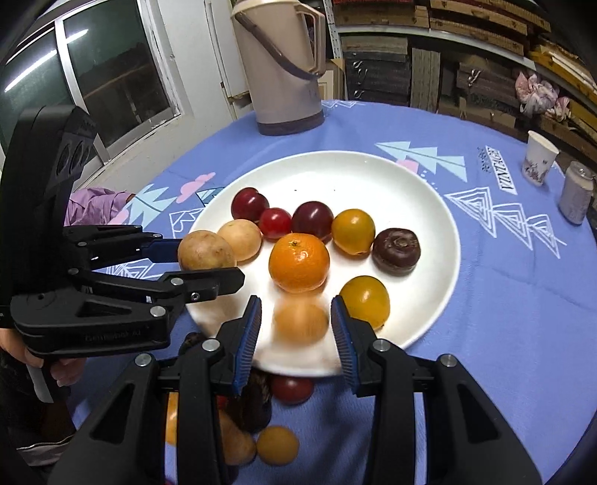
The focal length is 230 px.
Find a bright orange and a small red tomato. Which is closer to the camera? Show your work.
Bright orange: pixel (299, 258), depth ≈ 16.2 cm
Small red tomato: pixel (274, 221), depth ≈ 21.2 cm
Comparison: 16.2 < 21.2
Answer: bright orange
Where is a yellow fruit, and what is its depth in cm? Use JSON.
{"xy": [365, 295], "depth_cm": 13.5}
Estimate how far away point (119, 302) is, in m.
0.075
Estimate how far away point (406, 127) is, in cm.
38.6
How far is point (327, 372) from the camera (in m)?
0.115
